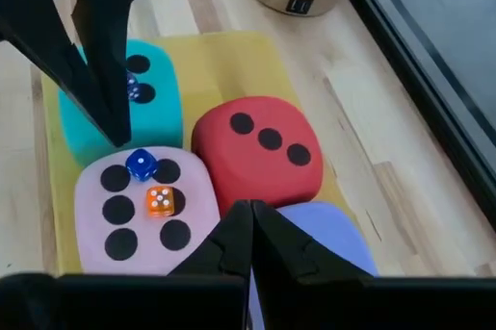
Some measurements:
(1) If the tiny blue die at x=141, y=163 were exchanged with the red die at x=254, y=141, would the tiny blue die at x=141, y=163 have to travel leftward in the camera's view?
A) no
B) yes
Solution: A)
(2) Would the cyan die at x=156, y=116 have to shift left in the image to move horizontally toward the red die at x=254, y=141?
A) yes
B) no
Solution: B)
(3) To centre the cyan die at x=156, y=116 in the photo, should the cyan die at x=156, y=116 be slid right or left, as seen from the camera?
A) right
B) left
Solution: A)
